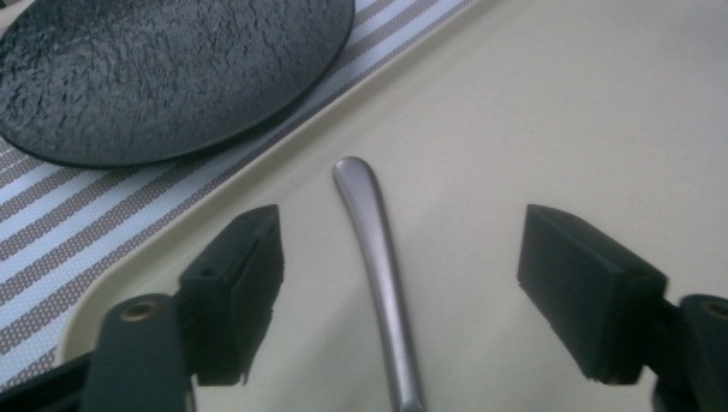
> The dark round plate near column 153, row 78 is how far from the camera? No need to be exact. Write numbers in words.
eight inches
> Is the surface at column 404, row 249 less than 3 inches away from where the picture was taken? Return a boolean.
false
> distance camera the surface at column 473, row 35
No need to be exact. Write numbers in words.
nine inches
